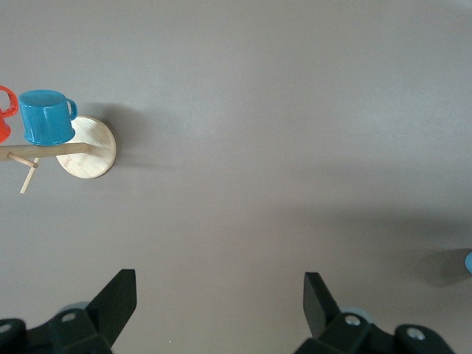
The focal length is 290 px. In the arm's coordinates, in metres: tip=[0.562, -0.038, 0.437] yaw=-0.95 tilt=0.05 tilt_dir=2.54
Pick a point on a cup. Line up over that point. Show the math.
Cup: pixel (48, 116)
Going straight down, the gripper lands at: (244, 187)
Offset right in the image ~ -0.299 m
Offset up in the image ~ 0.139 m
Image right, in the arm's axes = (cos(yaw), sin(yaw)) = (cos(-0.95), sin(-0.95)) = (0.582, -0.813)
Image up, in the arm's axes = (-sin(yaw), cos(yaw)) = (0.813, 0.582)
Move = offset right * image right + offset up * image up = -0.299 * (0.582, -0.813) + 0.139 * (0.813, 0.582) = (-0.061, 0.324) m
New position = tip + move = (0.562, -0.038) + (-0.061, 0.324) = (0.501, 0.286) m
Distance to move = sqrt((-0.061)**2 + 0.324**2) = 0.330 m
Already lined up (within 0.02 m)? 0.330 >= 0.02, so no
